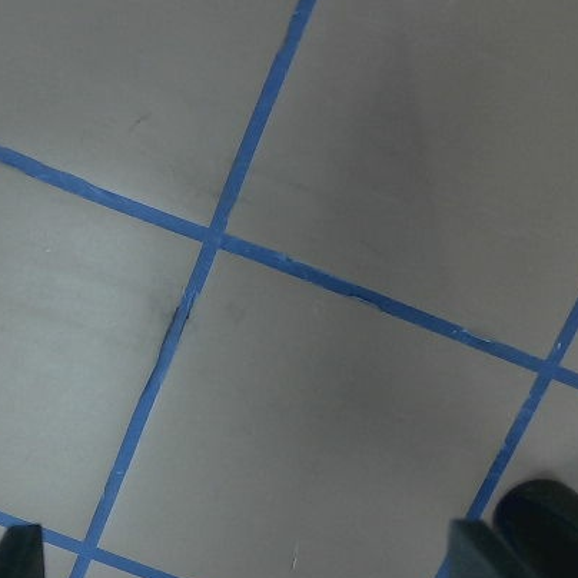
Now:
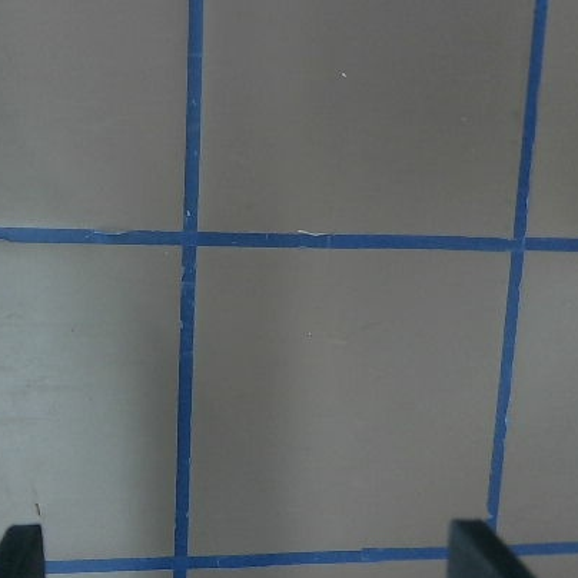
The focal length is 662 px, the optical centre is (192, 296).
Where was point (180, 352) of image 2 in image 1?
[490, 472]
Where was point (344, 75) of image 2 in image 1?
out of view
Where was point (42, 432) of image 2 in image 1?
[327, 496]
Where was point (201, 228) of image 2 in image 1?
[563, 363]
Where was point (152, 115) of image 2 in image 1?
[568, 240]
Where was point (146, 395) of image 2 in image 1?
[439, 499]
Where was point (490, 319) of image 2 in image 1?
out of view
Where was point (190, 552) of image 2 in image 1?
out of view
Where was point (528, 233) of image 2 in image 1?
out of view
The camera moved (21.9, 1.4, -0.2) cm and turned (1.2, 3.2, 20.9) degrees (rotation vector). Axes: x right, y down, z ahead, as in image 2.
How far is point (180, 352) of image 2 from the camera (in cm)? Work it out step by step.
Match in image 1: (490, 472)
Lens distortion: small
With the camera's turn undone = (490, 472) rotated by (-1.2, -3.2, -20.9) degrees = (493, 373)
Parallax in x = 493 − 180 = 313 px
Pixels from centre = 493 − 192 = 301 px
Depth = (focal length × move right − pixels from centre × move ahead) / parallax = (662 × 21.9 − 301 × (-0.2)) / 313 = (14497.8 − (-60.2)) / 313 = 14558 / 313 = 46.5 cm
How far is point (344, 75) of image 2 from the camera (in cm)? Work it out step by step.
Match in image 1: out of view, so can't triangulate
Depth by eye ≈ 45.3 cm
